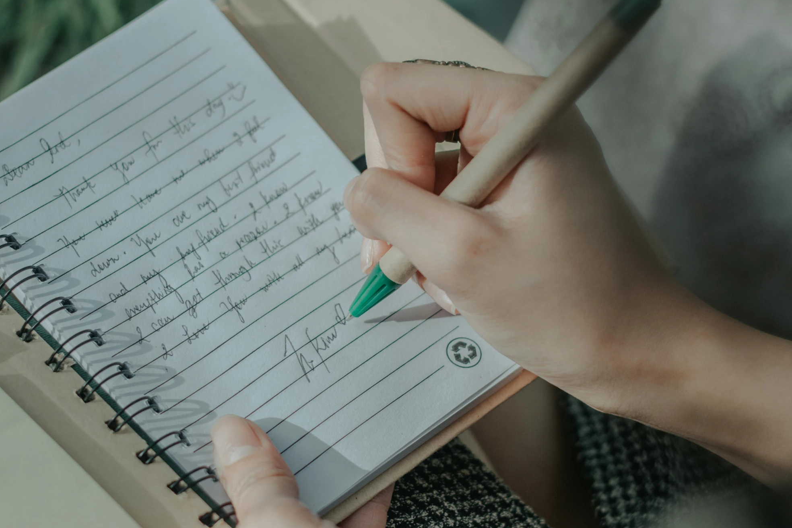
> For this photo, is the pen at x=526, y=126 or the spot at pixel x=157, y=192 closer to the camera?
The pen at x=526, y=126.
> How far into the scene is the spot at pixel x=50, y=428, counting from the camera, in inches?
10 in.
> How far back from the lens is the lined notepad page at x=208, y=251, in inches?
11 in.
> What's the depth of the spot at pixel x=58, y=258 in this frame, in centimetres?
27 cm.
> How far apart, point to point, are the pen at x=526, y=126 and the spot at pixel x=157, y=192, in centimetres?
12 cm.
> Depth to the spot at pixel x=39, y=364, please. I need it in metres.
0.26 m.
